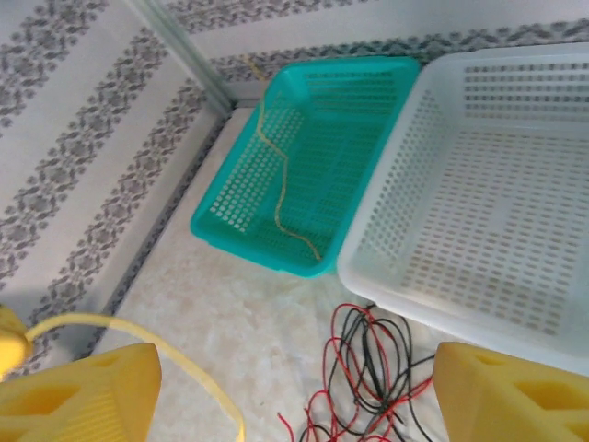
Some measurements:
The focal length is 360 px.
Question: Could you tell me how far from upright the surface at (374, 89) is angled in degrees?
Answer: 12 degrees

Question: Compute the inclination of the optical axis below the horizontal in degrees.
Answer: 49 degrees

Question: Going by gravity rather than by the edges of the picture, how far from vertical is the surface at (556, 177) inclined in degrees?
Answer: 89 degrees

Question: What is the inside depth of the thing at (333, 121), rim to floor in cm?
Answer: 10.1 centimetres

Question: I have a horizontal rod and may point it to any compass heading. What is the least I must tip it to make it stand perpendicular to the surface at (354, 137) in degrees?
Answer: 89 degrees

